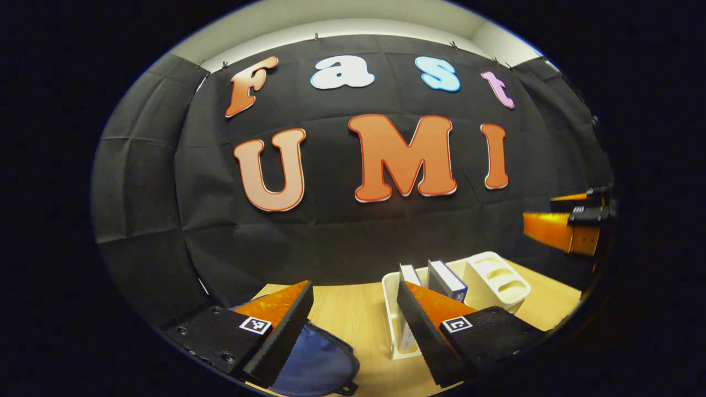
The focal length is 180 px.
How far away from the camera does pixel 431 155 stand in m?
0.543

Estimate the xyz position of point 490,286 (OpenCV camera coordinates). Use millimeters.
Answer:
(334, 225, 285)

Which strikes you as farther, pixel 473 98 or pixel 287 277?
pixel 287 277

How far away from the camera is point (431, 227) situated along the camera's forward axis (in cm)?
61.4

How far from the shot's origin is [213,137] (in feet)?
1.772

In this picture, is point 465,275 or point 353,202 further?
point 353,202

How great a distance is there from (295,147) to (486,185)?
74.5 centimetres

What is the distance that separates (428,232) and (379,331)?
43.4cm

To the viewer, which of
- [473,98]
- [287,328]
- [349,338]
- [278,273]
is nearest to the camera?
[287,328]

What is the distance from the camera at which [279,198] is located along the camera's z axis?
0.608m

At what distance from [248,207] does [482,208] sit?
3.136 ft

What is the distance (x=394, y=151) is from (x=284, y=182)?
0.396m

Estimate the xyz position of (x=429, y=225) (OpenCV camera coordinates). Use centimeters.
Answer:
(28.9, 8.6, 61.2)

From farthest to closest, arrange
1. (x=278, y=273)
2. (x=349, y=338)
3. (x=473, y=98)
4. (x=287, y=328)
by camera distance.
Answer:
(x=278, y=273)
(x=473, y=98)
(x=349, y=338)
(x=287, y=328)

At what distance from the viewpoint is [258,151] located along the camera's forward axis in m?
0.567

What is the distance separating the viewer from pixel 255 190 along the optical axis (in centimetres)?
60.6

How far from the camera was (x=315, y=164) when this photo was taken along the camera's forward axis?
22.43 inches

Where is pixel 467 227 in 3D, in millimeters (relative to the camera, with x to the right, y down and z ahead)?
(463, 103, 600)

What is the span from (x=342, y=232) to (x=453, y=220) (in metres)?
0.428

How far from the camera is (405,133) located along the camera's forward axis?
529 mm

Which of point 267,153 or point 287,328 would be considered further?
point 267,153

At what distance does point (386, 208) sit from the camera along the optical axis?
0.600m

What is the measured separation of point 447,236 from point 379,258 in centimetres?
29.0
